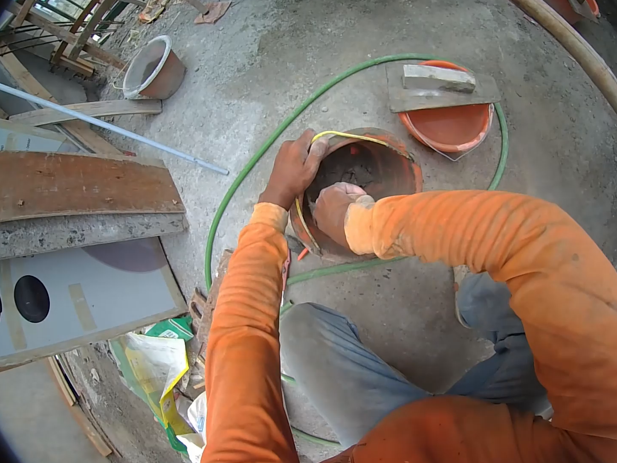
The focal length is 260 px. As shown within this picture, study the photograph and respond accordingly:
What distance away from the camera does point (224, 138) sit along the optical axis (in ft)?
2.78

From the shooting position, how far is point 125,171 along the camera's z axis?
27.94 inches

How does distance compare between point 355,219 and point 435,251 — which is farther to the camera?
point 355,219

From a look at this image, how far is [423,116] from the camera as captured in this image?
1.727 feet

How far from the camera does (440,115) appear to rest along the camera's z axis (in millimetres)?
515

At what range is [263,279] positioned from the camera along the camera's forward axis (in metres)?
0.36

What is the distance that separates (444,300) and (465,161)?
0.41 m

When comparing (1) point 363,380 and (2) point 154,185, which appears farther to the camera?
(2) point 154,185

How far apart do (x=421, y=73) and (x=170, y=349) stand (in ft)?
3.90

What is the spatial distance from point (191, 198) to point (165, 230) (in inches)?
6.59

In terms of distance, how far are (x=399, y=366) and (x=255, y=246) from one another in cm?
62.5

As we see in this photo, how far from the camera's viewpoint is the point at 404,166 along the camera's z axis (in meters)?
0.54

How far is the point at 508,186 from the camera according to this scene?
1.944 feet

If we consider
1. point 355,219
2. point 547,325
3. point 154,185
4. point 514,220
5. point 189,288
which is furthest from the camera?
point 189,288

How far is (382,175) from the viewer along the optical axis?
2.051 feet

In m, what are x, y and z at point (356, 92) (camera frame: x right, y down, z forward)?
(0.136, -0.428, 0.718)

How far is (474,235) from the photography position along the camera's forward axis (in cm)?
21.0

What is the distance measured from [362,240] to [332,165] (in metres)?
0.36

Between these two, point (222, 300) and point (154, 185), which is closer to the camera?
point (222, 300)

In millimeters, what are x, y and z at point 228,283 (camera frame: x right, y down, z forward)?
(-115, 72, 356)

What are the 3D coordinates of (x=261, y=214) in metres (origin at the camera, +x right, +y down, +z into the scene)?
(-0.073, -0.026, 0.407)

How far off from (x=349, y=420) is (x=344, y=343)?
0.17m

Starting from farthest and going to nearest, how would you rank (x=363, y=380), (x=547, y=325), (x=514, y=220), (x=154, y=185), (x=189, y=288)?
(x=189, y=288), (x=154, y=185), (x=363, y=380), (x=514, y=220), (x=547, y=325)
